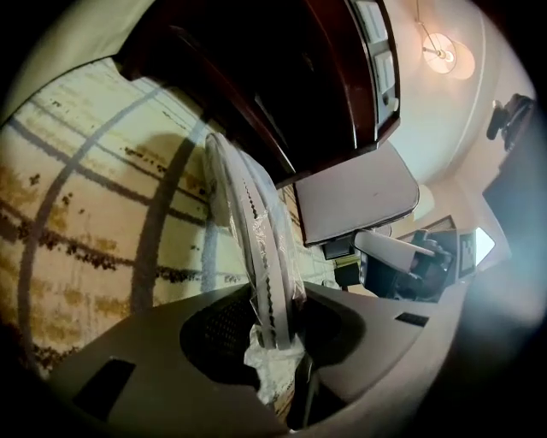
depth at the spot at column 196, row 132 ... 0.224 metres
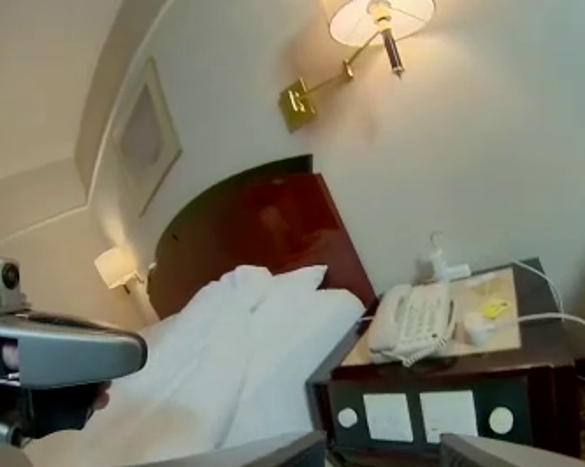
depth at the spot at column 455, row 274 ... 0.628 metres
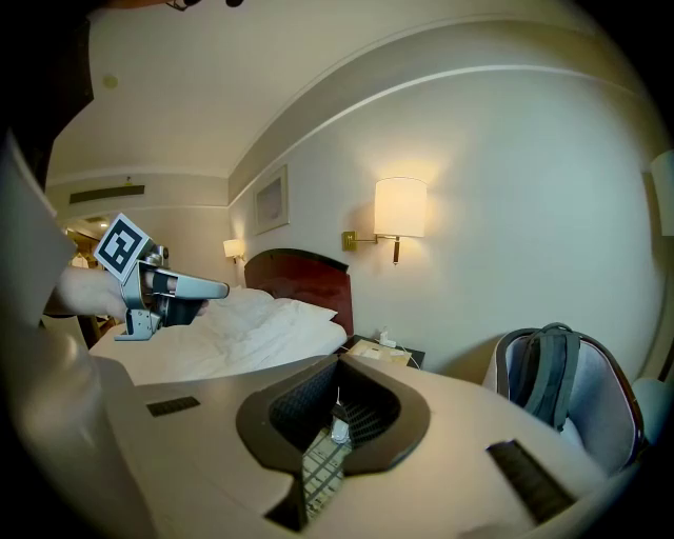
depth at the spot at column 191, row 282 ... 0.162 metres
